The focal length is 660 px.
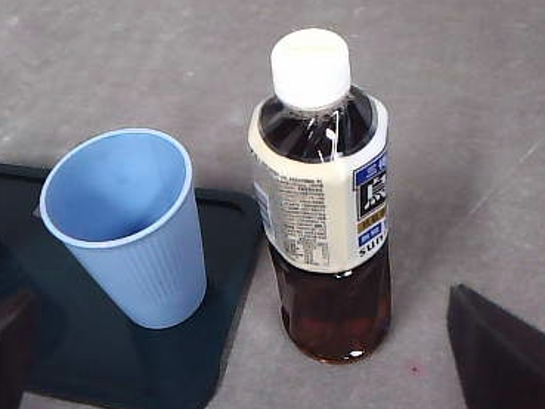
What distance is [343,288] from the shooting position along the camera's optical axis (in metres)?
0.334

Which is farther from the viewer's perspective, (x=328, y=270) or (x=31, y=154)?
(x=31, y=154)

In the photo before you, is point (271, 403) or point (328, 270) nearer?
point (328, 270)

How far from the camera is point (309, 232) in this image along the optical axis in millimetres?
297

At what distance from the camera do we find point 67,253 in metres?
0.458

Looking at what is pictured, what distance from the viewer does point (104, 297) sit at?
0.433 m

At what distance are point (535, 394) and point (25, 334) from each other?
81mm

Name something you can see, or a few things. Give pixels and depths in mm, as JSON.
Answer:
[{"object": "dark tea bottle", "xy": [327, 220], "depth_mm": 289}]

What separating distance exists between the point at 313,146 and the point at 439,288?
18.9 centimetres

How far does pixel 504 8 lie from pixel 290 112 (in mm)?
384

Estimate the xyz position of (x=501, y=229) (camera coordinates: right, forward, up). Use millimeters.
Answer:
(147, 439, -16)

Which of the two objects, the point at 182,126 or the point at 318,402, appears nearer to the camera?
the point at 318,402

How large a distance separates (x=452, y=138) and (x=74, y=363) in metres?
0.301

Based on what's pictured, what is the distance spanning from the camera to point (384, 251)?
335mm

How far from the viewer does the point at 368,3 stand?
60.0 cm

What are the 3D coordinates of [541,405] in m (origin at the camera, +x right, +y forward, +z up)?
(0.036, 0.094, -0.027)

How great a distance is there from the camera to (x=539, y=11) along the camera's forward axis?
1.858 feet

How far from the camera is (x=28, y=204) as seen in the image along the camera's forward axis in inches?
19.26
